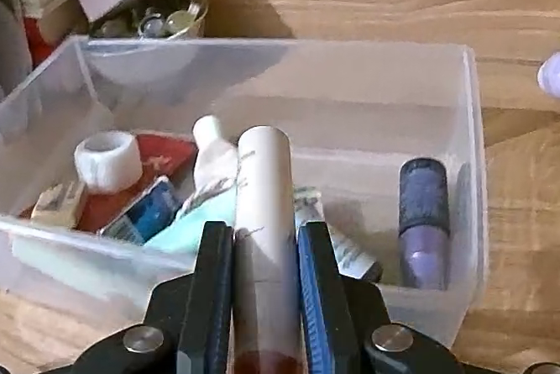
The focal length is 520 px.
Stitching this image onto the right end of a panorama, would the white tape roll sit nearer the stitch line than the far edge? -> yes
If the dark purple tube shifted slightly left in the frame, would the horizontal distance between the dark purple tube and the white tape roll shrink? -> yes
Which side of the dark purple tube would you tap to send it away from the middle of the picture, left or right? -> left
